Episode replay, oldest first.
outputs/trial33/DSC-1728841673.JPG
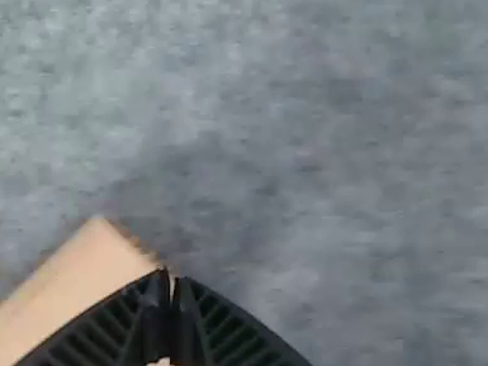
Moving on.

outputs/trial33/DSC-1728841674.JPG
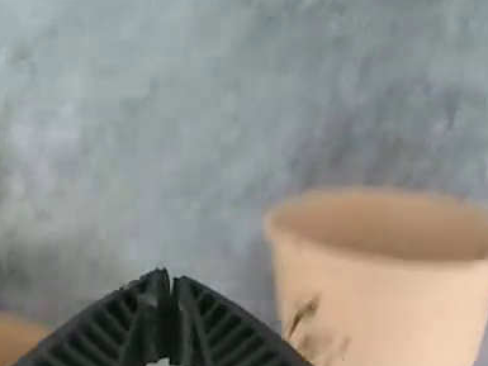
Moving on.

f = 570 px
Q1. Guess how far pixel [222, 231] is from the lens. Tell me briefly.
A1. 21.8 centimetres.

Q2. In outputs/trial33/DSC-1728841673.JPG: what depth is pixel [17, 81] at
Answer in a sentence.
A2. The camera is 18.3 centimetres from pixel [17, 81].

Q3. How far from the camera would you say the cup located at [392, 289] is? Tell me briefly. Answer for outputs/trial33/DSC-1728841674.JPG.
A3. About 15.7 centimetres from the camera.

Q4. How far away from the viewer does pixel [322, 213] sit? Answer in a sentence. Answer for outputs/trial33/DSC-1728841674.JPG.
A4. It's roughly 21.3 centimetres from the lens.

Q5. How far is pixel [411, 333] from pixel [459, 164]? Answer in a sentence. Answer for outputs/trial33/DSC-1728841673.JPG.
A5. My estimate is 5.8 centimetres.

